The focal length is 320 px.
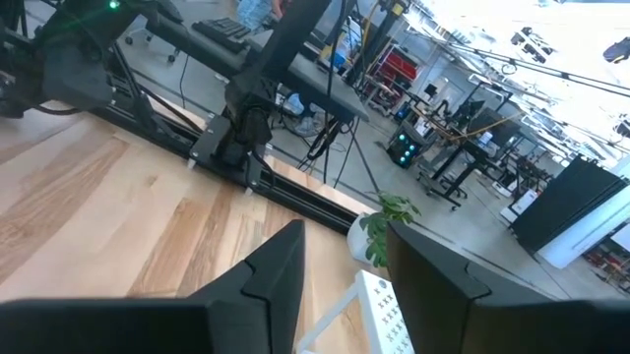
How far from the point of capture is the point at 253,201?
55.9cm

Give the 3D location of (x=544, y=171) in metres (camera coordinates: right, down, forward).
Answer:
(3.406, -0.097, 4.706)

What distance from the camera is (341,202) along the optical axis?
74.5 centimetres

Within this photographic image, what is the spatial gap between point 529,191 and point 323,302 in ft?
17.783

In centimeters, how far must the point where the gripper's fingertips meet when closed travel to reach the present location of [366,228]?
43.4

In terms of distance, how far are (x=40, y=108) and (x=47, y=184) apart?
4.69 inches

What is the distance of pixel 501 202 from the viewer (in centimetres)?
502.7

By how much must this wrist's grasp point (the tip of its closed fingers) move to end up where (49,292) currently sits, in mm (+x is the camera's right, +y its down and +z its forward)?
(-238, 80, 164)

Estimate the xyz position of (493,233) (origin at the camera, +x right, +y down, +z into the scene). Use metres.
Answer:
(2.566, 0.795, 4.573)

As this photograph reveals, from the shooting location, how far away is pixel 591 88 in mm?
4339

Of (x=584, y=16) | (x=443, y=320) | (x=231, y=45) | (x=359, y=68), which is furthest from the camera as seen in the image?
(x=584, y=16)

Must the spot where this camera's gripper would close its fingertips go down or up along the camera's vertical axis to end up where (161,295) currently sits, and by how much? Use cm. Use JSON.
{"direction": "down", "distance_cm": 10.3}

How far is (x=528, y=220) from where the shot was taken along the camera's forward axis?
4.689 m

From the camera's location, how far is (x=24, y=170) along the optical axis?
1.153ft

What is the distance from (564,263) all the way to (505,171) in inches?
58.72

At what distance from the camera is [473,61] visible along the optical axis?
4.908 meters

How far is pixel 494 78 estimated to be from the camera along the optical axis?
4859 mm

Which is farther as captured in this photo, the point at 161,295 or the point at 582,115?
the point at 582,115

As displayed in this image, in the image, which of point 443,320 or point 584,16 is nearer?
point 443,320

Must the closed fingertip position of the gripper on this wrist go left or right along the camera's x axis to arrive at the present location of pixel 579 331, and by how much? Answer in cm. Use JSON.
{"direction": "right", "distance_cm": 2.1}

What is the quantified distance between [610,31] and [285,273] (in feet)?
19.240

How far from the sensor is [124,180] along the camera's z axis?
0.424 metres

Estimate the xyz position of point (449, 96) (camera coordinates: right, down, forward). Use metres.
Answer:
(1.976, -1.194, 4.690)

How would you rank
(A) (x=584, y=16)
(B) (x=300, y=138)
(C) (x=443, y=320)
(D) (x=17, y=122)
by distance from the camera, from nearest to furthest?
(C) (x=443, y=320), (D) (x=17, y=122), (B) (x=300, y=138), (A) (x=584, y=16)

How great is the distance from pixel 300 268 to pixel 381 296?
23.3 centimetres

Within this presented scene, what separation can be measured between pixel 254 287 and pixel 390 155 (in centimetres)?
492.3

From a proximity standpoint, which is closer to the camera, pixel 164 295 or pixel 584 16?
pixel 164 295
